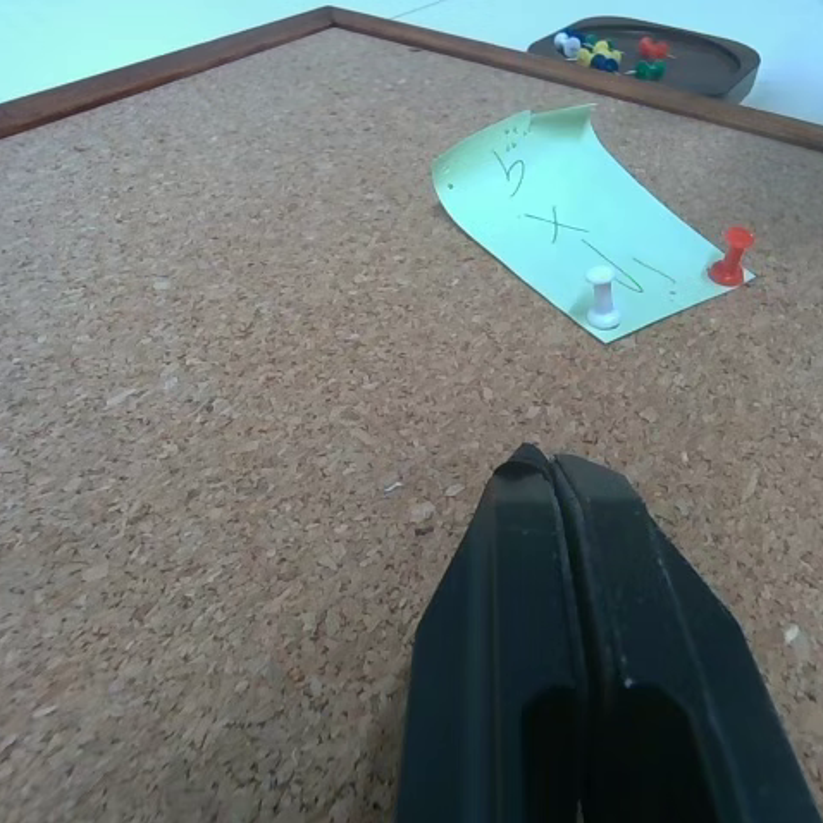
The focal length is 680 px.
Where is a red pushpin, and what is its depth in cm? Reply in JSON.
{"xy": [736, 253], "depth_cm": 15.9}
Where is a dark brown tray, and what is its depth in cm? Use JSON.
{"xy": [717, 78], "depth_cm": 28.2}
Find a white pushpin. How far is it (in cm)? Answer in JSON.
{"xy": [603, 298], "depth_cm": 15.0}
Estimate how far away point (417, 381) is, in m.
0.131
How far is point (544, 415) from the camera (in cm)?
12.6
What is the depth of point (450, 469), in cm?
11.6
